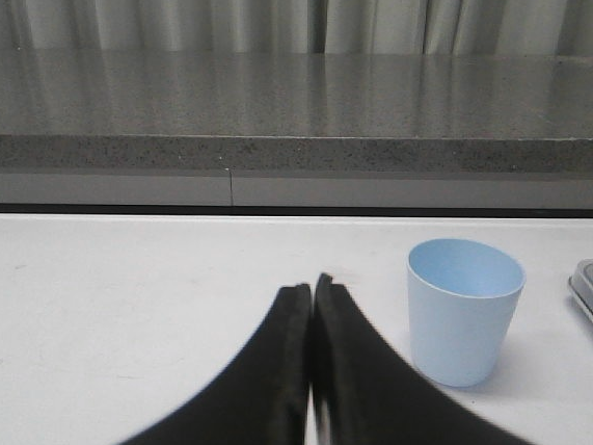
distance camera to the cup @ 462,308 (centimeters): 31.6
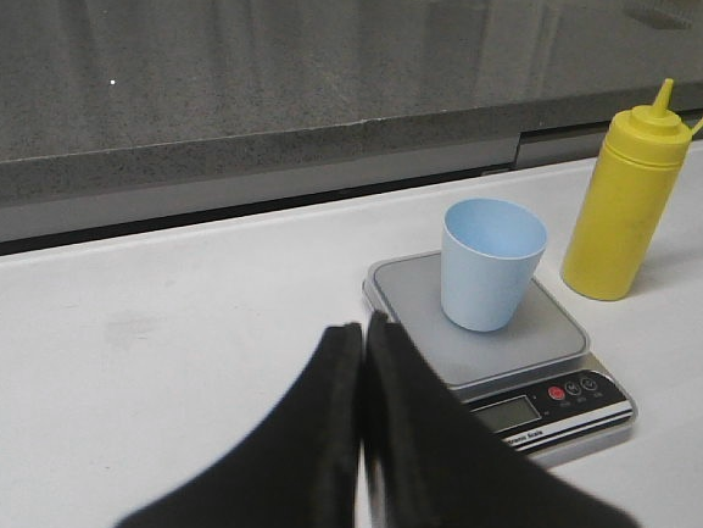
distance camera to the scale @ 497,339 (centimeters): 45.8
